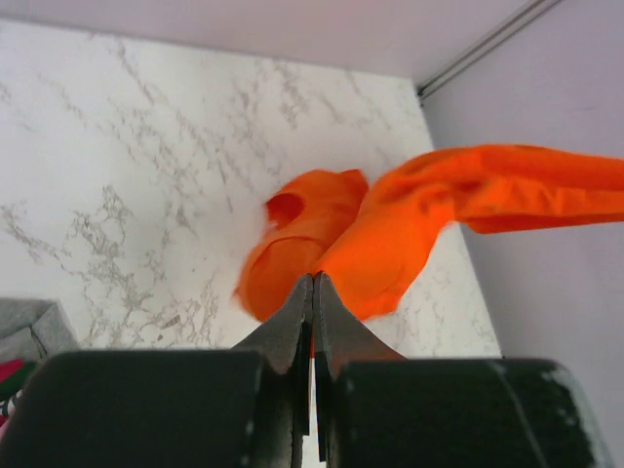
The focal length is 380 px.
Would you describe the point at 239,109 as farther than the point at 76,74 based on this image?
Yes

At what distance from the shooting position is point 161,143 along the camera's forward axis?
1.712ft

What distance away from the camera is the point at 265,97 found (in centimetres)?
64.2

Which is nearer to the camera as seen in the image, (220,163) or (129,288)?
(129,288)

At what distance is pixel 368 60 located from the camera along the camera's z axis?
0.762 m

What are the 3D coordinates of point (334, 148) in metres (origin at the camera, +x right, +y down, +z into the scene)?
(0.031, -0.158, 0.696)

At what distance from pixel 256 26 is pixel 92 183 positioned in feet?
1.116

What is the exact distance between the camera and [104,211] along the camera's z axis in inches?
18.16

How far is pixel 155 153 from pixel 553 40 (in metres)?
0.733

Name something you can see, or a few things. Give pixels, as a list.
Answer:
- cloth (331, 239)

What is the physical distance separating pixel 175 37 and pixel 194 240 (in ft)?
1.013

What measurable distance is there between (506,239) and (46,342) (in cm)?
82.7

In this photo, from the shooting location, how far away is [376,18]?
0.640 meters

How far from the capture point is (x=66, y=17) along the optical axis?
480mm

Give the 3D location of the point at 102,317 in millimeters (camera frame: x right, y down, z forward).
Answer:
(-244, 93, 431)

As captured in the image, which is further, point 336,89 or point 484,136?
point 484,136

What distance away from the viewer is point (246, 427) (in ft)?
0.108

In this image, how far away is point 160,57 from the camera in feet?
1.821
